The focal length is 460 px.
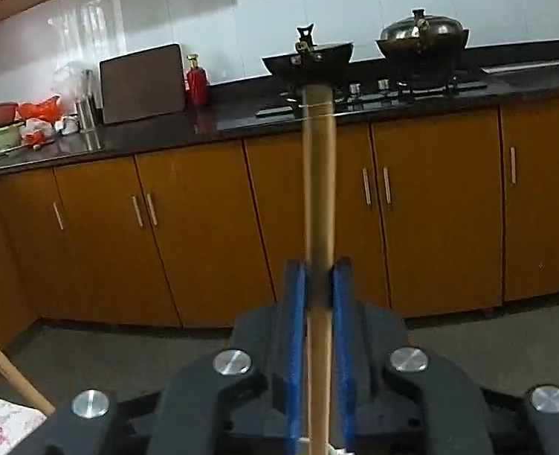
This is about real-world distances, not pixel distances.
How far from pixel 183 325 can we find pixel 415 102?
1128 millimetres

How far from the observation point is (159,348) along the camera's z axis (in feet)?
5.474

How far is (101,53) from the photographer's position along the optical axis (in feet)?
6.291

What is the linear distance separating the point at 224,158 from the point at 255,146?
104mm

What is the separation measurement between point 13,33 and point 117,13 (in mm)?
714

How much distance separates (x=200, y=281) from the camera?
1568mm

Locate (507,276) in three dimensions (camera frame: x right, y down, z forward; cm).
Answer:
(72.6, 17.7, 134.1)

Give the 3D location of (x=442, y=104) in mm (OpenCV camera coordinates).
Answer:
(452, -334, 1176)

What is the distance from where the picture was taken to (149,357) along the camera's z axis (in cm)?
161.7

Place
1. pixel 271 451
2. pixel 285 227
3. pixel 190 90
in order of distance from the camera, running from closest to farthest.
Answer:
pixel 271 451 < pixel 285 227 < pixel 190 90

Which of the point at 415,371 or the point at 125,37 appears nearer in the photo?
the point at 415,371

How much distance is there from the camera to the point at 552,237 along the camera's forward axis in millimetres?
1256

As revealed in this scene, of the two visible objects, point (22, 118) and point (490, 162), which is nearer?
point (490, 162)

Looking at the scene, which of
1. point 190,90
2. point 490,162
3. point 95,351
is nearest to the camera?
point 490,162

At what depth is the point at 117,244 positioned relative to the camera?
1.584 m

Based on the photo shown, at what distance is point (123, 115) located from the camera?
6.267 feet

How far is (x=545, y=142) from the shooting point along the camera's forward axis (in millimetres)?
1149

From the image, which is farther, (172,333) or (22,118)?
(22,118)

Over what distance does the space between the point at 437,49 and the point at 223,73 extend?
2.992ft

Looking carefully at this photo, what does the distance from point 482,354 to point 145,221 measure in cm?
117.2

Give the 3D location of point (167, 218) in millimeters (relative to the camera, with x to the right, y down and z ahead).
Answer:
(-372, -24, 1493)

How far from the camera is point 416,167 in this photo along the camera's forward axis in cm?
126.3

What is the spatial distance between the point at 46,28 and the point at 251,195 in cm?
150.6
